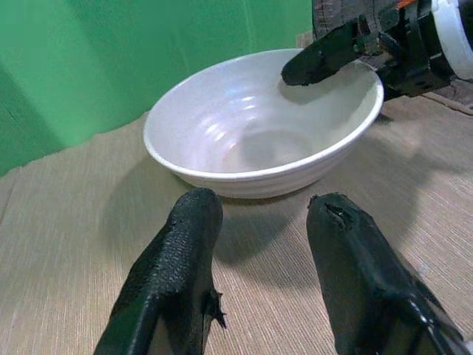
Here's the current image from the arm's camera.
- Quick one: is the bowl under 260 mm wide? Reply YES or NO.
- YES
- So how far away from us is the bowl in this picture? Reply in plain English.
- Maybe 276 mm.
